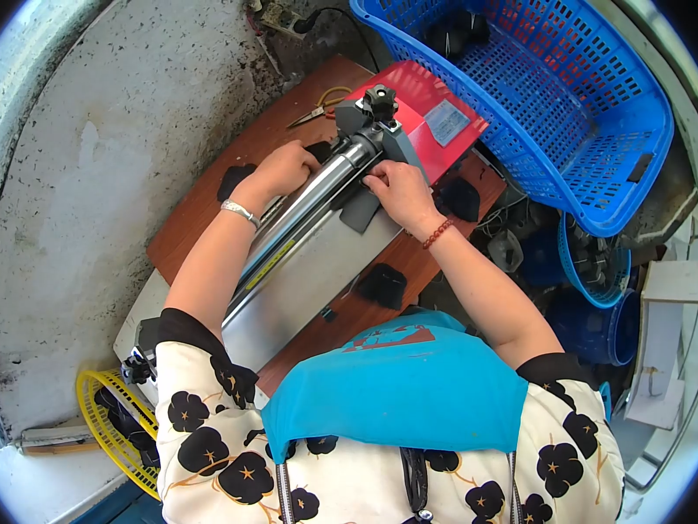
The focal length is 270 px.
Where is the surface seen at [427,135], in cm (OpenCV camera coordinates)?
(12.3, -19.9, 37.5)

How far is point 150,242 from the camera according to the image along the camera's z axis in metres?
0.636

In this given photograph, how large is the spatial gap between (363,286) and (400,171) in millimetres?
315

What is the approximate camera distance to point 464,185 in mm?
586

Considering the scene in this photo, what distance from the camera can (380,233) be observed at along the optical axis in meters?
0.430

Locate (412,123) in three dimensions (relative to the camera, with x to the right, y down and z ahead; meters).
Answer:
(0.097, -0.210, 0.359)

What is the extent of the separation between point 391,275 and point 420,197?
0.282 metres

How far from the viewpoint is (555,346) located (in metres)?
0.233

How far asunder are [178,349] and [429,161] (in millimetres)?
425

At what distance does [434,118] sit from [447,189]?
0.679 ft

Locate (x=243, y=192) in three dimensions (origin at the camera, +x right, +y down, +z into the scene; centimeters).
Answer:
(-13.6, -9.0, 32.0)

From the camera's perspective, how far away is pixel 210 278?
0.289m

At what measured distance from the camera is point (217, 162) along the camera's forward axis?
62.8 cm

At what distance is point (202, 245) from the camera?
11.29 inches

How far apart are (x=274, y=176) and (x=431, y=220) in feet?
0.679

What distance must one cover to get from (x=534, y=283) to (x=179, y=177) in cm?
183.4

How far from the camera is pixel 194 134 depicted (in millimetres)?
525

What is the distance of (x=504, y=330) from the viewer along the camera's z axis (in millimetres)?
282
